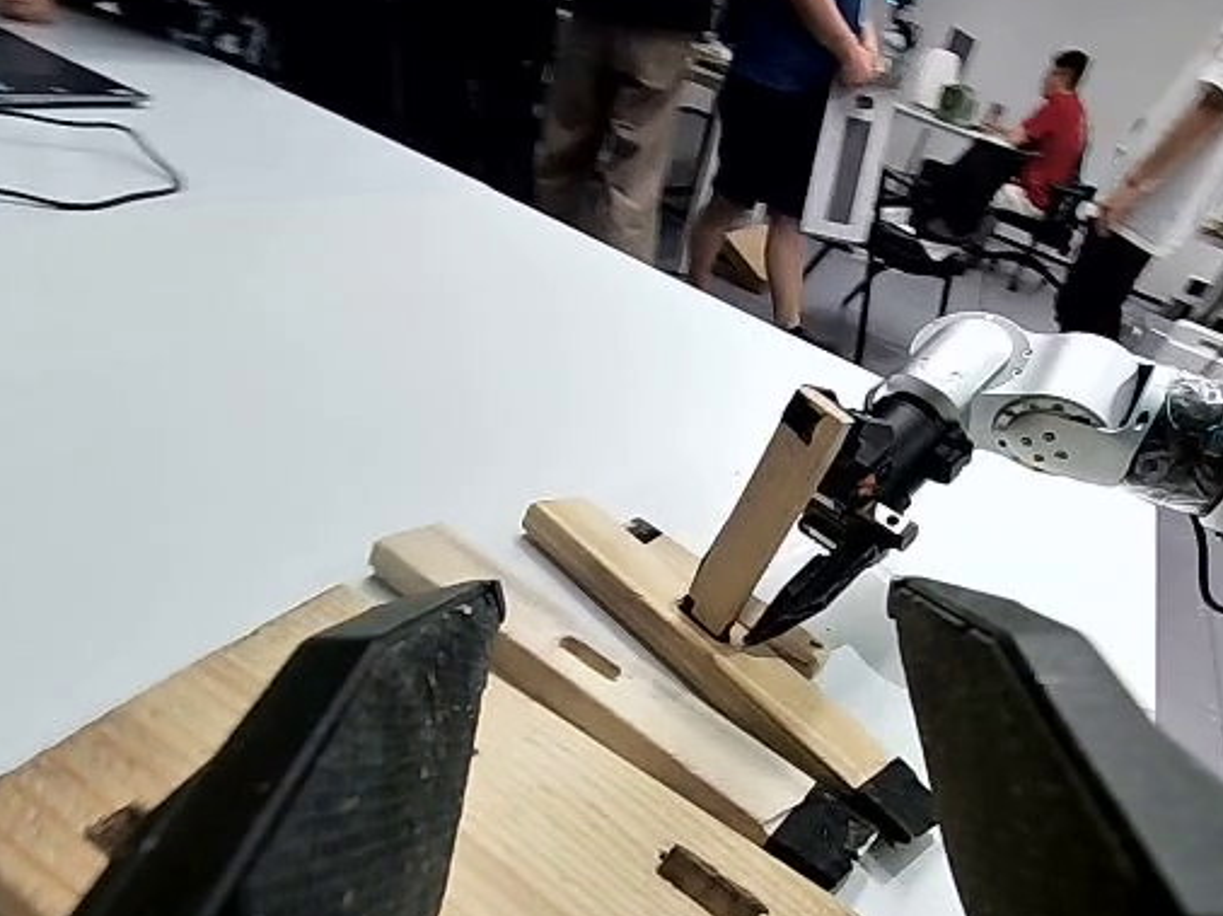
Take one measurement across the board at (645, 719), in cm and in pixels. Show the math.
Actual span ≈ 22.7 cm
Opposite edges: (382, 539), (853, 861)
Span in the image = √((853 - 382)² + (861 - 539)²) = 571 px
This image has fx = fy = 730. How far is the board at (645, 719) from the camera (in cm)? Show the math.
Distance from the camera = focal length · actual span / span in the image = 730 · 22.7 / 571 = 29.0 cm
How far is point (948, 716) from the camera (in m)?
0.081
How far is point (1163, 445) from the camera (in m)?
0.338
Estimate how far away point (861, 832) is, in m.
0.282
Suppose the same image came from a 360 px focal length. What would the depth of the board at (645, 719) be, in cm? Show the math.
Distance from the camera = focal length · actual span / span in the image = 360 · 22.7 / 571 = 14.3 cm
